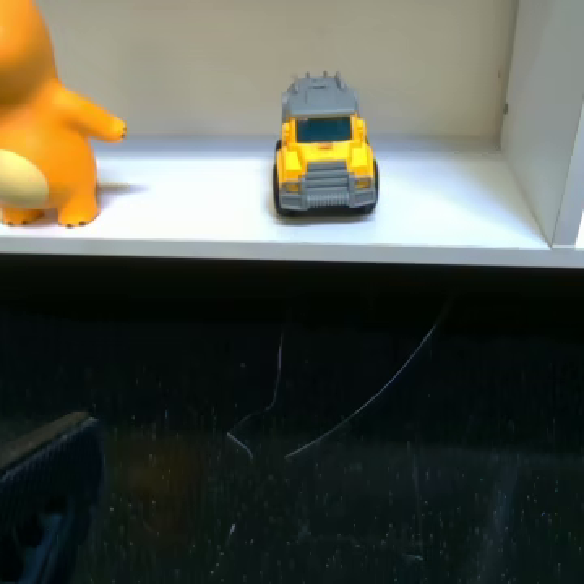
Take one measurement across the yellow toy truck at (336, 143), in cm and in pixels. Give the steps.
Physical size ≈ 5.5 cm
Edge pixels: (277, 145), (369, 143)
Size in the image = sqrt((369 - 277)^2 + (145 - 143)^2) = 92 px
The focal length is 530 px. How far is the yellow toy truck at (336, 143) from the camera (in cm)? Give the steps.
Distance from the camera = focal length * physical size / size in the image = 530 * 5.5 / 92 = 31.7 cm
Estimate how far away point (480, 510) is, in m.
0.253
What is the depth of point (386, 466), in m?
0.278
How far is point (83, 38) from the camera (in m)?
0.440
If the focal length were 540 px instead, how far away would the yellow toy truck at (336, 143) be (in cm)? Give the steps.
Distance from the camera = focal length * physical size / size in the image = 540 * 5.5 / 92 = 32.3 cm
